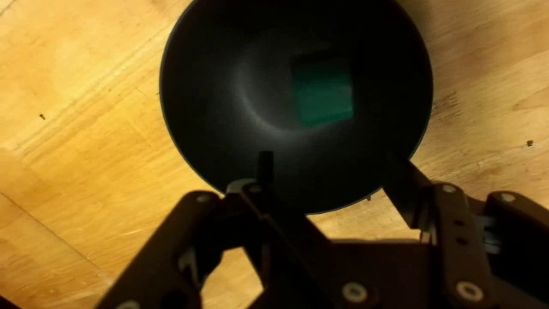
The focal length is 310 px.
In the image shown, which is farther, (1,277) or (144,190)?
(1,277)

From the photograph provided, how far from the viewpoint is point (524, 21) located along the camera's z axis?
21.8 centimetres

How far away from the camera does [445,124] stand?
0.261m

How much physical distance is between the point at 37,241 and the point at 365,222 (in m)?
0.415

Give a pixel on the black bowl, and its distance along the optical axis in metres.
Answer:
[206, 128], 0.244 metres

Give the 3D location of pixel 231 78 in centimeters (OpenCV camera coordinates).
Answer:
(-3.5, -6.1, 24.9)

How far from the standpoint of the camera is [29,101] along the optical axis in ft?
0.996

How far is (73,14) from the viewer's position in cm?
25.6

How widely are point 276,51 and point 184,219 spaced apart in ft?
0.577

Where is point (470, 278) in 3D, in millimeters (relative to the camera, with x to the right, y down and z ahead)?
(44, 28, 72)

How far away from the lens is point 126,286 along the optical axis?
0.075 m

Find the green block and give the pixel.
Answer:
(324, 96)

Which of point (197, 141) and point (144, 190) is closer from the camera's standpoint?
point (197, 141)

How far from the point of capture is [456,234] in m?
0.088

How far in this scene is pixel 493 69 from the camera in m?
0.236

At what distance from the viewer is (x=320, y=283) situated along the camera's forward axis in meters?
0.070

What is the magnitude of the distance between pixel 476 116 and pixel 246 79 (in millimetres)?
188

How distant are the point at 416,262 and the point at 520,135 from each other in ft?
0.787

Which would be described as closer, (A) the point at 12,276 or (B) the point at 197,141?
(B) the point at 197,141
